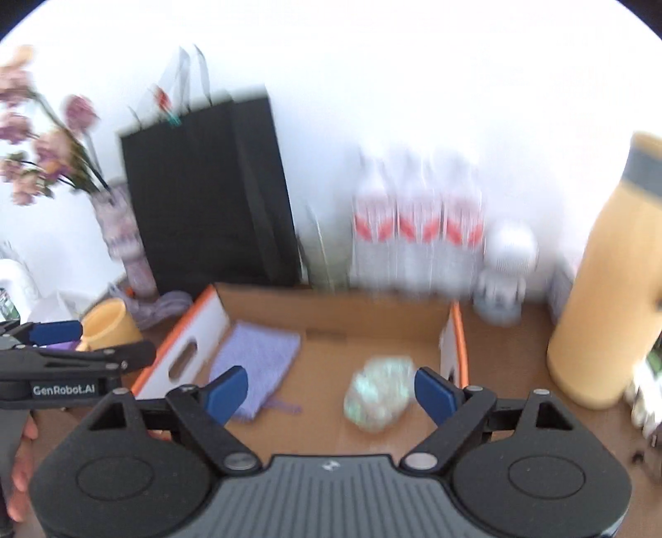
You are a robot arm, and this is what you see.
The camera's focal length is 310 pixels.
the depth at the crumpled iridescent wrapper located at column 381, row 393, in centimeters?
29.5 centimetres.
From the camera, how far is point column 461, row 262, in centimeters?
40.9 centimetres.
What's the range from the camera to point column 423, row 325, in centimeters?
37.6 centimetres.
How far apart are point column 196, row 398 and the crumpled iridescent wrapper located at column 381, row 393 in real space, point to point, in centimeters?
23.1 centimetres.
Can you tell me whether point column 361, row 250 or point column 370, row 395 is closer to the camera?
Point column 370, row 395.
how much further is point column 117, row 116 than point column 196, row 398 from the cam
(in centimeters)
33.7 centimetres.
